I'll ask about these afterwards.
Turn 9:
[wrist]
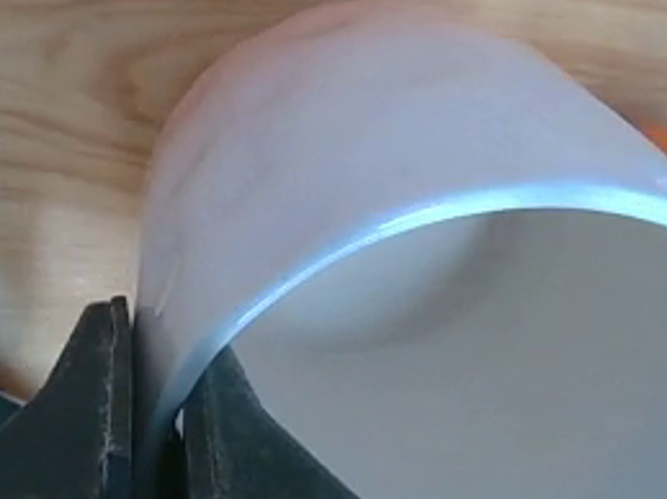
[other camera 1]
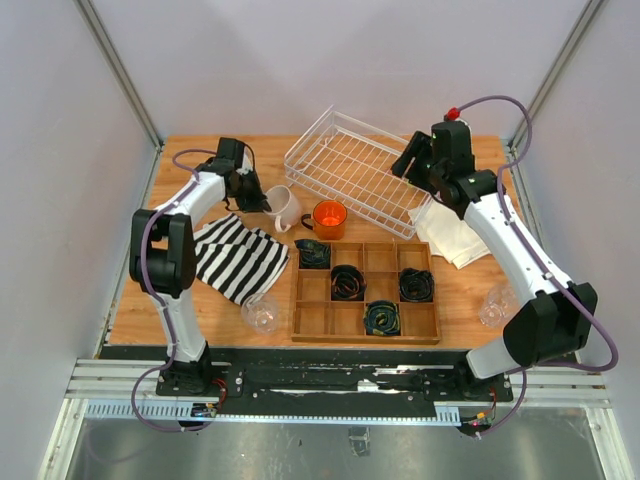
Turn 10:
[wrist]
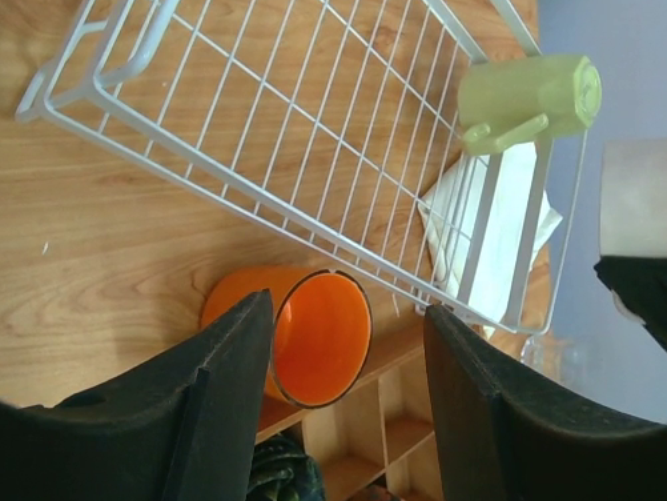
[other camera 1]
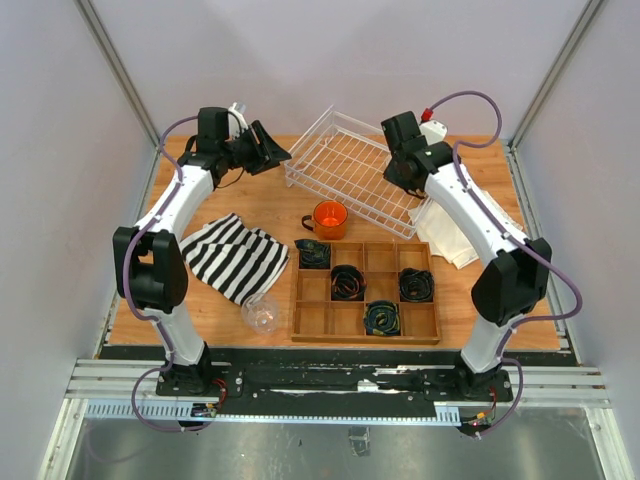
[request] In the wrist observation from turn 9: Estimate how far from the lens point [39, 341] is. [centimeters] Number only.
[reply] 21.4
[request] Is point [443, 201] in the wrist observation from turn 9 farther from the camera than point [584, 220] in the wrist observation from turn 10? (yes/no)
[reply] No
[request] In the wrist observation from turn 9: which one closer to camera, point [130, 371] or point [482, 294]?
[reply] point [130, 371]
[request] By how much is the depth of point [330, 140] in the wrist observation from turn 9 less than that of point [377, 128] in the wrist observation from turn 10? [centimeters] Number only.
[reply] 36.2
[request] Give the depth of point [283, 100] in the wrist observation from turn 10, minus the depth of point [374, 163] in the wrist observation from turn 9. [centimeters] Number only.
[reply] 28.8
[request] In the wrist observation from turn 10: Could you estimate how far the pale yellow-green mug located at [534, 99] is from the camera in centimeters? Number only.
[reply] 44.6
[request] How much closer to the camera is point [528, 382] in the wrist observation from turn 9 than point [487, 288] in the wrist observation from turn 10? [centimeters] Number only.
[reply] 43.8
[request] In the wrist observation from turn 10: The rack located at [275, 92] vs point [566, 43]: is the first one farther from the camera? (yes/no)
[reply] No
